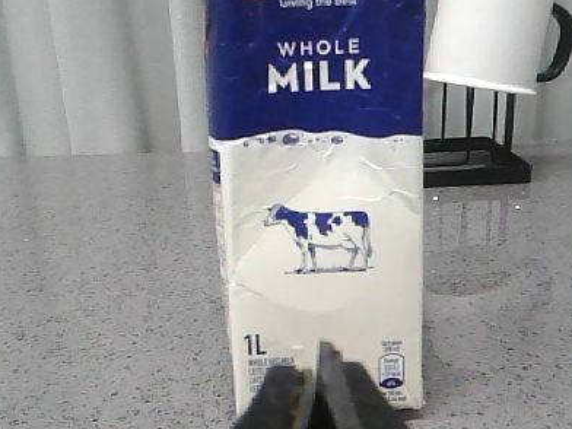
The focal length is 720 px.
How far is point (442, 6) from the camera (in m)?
0.56
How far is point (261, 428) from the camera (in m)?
0.09
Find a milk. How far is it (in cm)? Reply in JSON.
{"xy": [314, 8], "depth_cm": 23.9}
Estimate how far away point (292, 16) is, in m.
0.24
